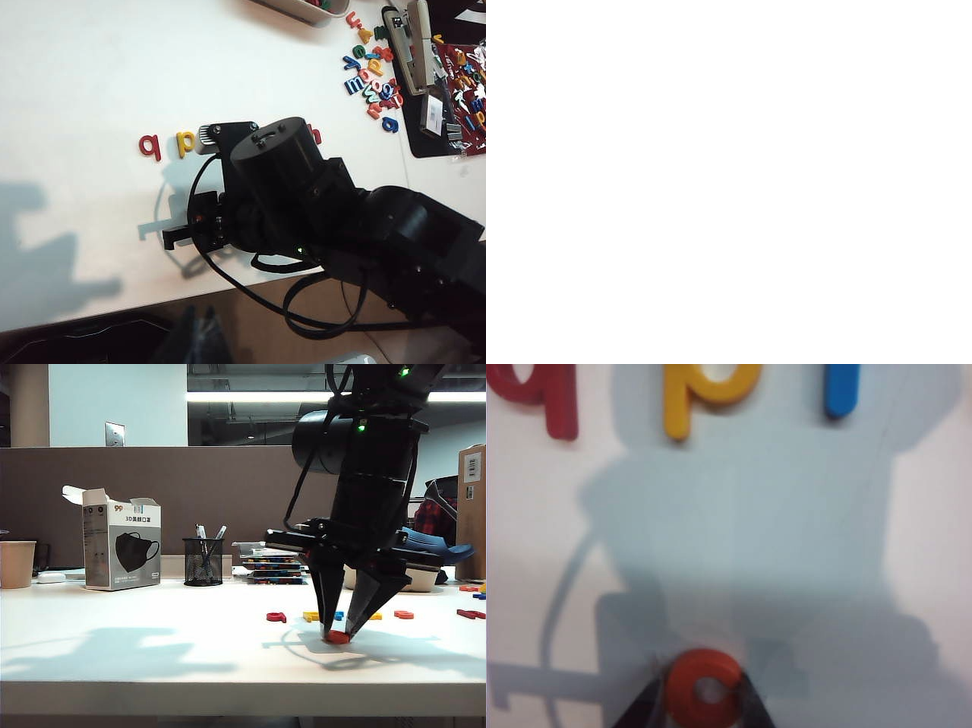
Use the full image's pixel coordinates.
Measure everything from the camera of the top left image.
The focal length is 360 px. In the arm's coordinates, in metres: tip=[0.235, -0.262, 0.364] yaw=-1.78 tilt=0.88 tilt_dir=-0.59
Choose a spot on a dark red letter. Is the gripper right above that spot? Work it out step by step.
Dark red letter: at (150, 145)
Spot straight below the gripper: (91, 287)
Gap right in the picture ≈ 0.044 m
Gap up in the picture ≈ 0.164 m
Picture right, in the arm's axes = (cos(yaw), sin(yaw)) = (cos(-1.78), sin(-1.78)) = (-0.208, -0.978)
Picture up, in the arm's axes = (-sin(yaw), cos(yaw)) = (0.978, -0.208)
Move = gap right × picture right + gap up × picture up = 0.044 × (-0.208, -0.978) + 0.164 × (0.978, -0.208) = (0.151, -0.077) m
Target = tip + move = (0.235, -0.262) + (0.151, -0.077) = (0.386, -0.339) m
Distance to move = √(0.151² + (-0.077)²) = 0.169 m
Lined up (within 0.02 m)? 0.169 ≥ 0.02, so no
